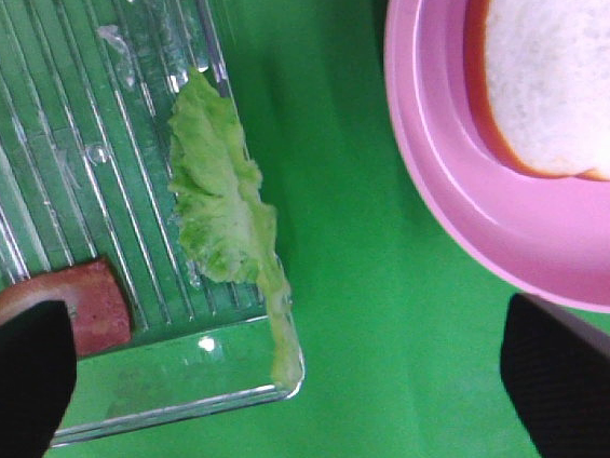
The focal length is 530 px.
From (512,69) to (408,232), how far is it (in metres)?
0.08

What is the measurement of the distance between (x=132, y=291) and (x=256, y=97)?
104 millimetres

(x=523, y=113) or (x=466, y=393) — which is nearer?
(x=523, y=113)

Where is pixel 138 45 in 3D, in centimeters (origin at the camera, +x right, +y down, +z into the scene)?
(-6.7, -7.3, 20.9)

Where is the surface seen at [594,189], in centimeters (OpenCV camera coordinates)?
(12.2, -1.7, 23.1)

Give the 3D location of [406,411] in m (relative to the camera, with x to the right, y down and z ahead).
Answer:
(0.050, 0.090, 0.276)

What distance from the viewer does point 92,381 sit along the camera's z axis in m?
0.26

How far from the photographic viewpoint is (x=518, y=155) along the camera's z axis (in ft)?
0.69

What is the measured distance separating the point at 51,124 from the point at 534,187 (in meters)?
0.20

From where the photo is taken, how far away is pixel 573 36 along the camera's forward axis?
193 millimetres

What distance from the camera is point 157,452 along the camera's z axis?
278mm

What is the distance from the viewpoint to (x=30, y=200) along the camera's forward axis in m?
0.23

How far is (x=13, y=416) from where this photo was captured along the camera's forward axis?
0.317ft

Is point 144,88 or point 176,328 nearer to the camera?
point 144,88

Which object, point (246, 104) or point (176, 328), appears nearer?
point (246, 104)

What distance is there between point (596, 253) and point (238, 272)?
0.507 ft

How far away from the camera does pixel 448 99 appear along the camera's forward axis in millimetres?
215

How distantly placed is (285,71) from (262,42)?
15mm

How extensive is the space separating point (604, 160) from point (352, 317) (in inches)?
4.88

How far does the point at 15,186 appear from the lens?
0.23m

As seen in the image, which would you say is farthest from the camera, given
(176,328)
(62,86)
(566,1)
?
(176,328)

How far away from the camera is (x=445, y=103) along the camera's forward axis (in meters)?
0.21

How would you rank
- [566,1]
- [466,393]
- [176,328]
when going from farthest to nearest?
[466,393]
[176,328]
[566,1]
